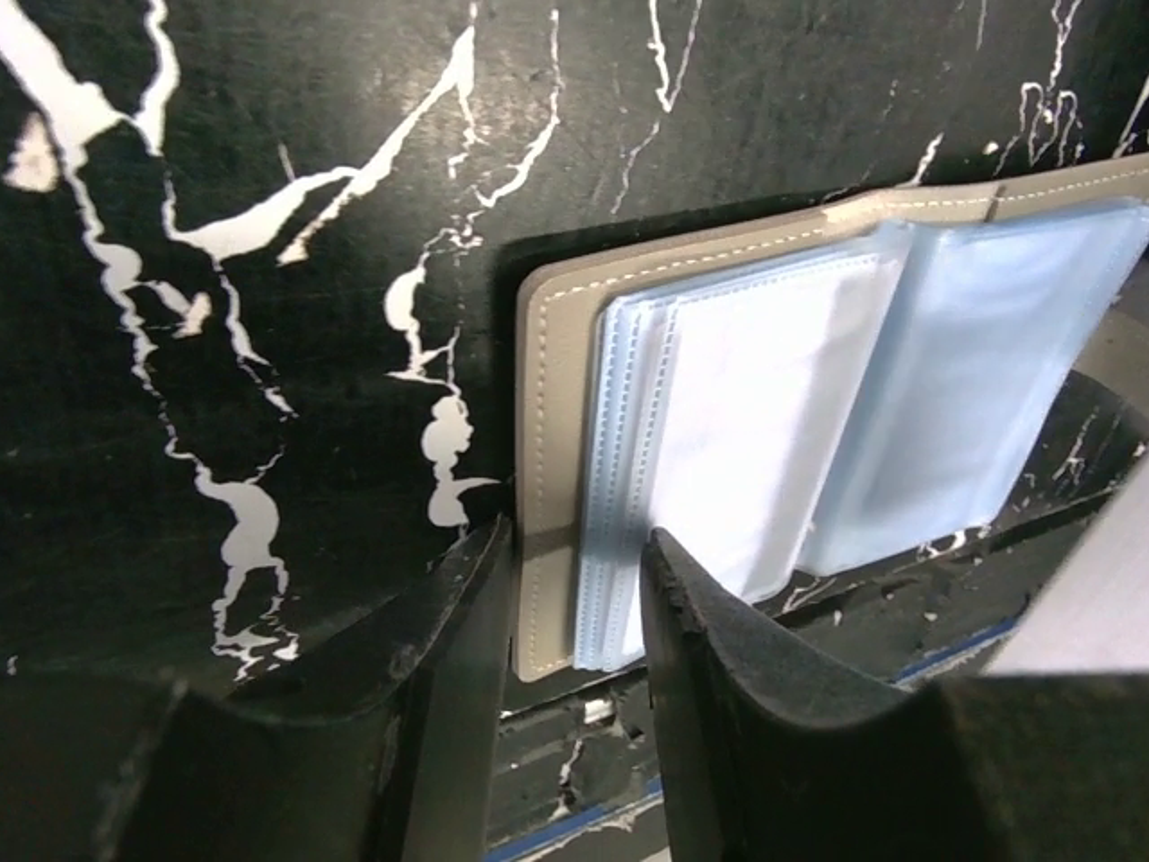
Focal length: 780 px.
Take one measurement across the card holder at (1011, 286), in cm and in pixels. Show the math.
Physical size ≈ 9.5 cm
Opposite edges: (850, 568), (1045, 214)
Size in pixels = √((1045 - 850)² + (568 - 214)²) = 404 px
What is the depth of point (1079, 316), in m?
0.176
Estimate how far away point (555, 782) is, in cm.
23.4
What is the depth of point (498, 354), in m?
0.125
